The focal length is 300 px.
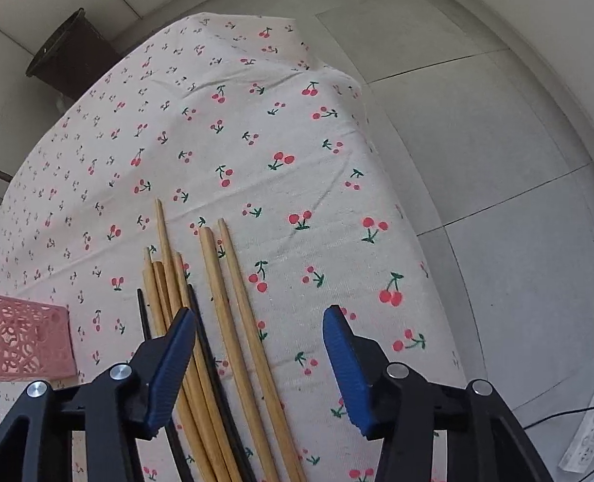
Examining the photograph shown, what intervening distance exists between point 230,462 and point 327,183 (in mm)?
181

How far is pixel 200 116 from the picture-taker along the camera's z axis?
0.714 ft

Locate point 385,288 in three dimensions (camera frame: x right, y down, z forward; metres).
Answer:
(0.047, 0.025, 0.152)

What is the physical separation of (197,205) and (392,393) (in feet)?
0.567

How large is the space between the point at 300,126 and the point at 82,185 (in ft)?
0.734

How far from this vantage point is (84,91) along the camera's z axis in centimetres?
64.3

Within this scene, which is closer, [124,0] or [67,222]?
[67,222]

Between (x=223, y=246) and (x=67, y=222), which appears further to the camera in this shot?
(x=67, y=222)

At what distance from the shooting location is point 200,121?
0.712 ft

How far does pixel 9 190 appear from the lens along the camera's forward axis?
1.153 feet

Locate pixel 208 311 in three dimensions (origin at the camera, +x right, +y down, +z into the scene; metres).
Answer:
(-0.054, 0.044, 0.177)

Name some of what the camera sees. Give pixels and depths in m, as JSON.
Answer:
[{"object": "loose chopsticks", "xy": [228, 332], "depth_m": 0.165}]

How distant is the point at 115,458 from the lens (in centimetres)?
4.1

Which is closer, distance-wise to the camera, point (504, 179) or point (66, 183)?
point (66, 183)

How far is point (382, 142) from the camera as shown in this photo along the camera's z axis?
460 millimetres

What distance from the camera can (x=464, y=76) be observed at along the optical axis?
44.6 centimetres

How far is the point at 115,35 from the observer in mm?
728

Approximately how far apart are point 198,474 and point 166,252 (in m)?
0.159
